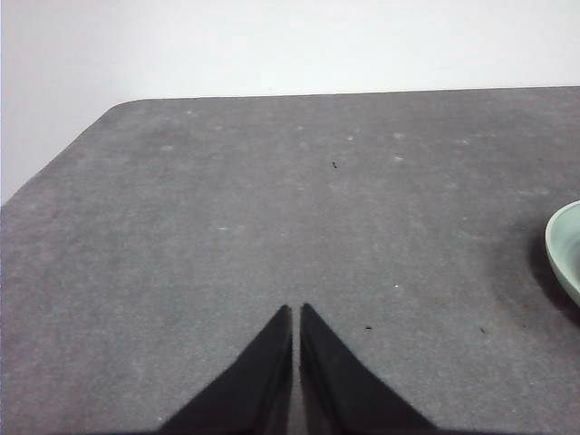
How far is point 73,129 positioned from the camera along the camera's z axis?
708 mm

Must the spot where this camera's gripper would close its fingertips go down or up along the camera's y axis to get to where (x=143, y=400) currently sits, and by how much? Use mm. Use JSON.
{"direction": "down", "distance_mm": 72}

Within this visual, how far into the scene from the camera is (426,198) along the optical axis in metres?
0.405

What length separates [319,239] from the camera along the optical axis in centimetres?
35.2

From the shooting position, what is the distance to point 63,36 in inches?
24.86

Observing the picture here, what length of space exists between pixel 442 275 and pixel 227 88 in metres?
0.507

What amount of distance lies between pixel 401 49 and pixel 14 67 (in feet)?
2.013

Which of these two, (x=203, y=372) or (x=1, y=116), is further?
(x=1, y=116)

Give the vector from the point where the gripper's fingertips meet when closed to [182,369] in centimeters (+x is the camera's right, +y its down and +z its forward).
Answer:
(-6.9, 6.0, 12.3)

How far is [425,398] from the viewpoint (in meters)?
0.227

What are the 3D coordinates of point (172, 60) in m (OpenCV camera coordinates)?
(-0.198, -0.251, 0.658)

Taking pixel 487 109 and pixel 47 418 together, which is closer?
pixel 47 418

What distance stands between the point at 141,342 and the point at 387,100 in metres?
0.539

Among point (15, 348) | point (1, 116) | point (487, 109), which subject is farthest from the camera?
point (1, 116)

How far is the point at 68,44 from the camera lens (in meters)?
0.638

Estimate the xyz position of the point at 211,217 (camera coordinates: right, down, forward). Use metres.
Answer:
(-0.080, 0.000, 0.384)

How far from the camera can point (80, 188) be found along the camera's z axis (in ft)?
1.430

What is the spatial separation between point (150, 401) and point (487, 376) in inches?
7.50

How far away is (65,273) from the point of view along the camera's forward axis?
32.1cm

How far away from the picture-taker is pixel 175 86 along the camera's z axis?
2.228ft

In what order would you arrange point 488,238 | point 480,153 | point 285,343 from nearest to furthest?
1. point 285,343
2. point 488,238
3. point 480,153

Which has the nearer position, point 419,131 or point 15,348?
point 15,348

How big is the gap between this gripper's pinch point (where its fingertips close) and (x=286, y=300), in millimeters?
171

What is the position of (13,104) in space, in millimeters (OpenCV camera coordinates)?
(-466, -187, 678)

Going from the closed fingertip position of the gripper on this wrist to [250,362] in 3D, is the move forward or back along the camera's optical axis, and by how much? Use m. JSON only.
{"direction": "back", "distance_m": 0.035}

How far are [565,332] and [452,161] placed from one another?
0.250 meters

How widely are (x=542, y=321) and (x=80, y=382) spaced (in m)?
0.290
